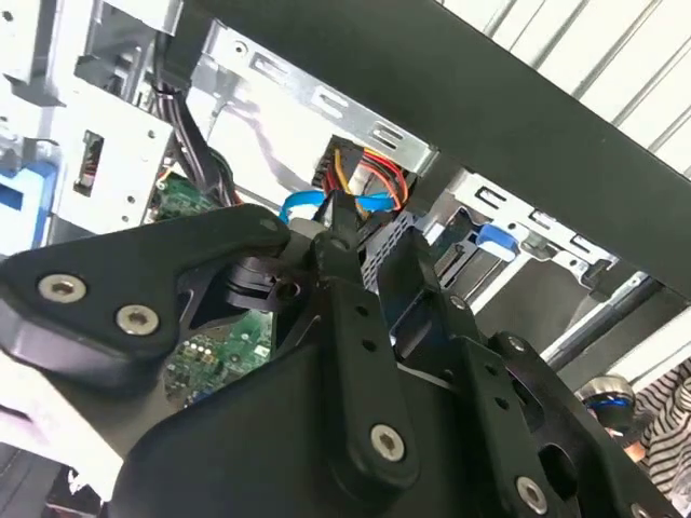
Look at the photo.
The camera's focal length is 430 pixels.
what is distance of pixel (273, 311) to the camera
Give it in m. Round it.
about 0.11 meters

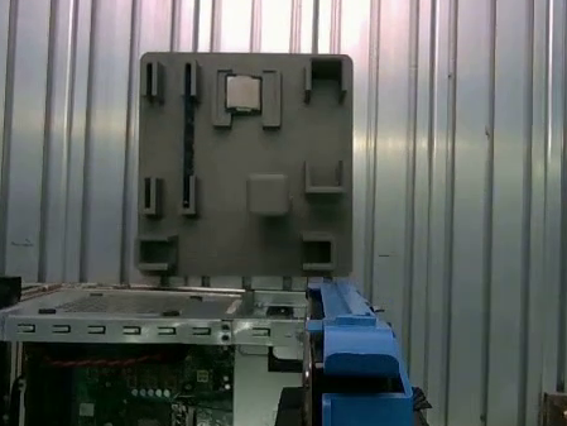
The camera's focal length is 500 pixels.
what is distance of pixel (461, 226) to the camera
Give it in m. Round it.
about 0.49 meters

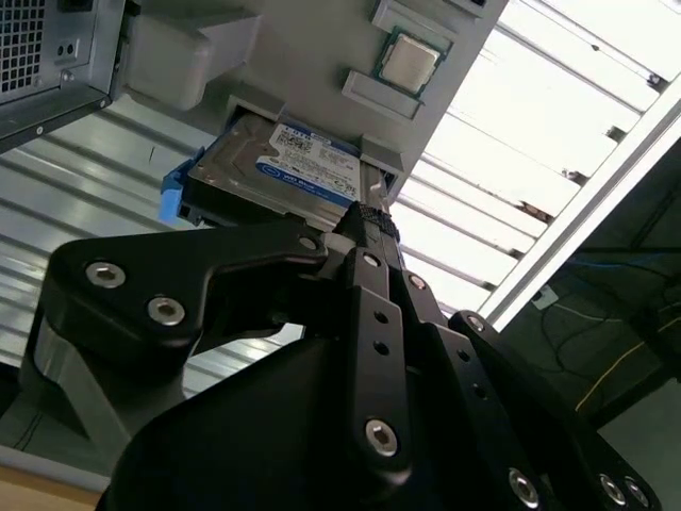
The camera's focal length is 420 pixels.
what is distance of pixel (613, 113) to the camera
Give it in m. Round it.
about 0.31 meters

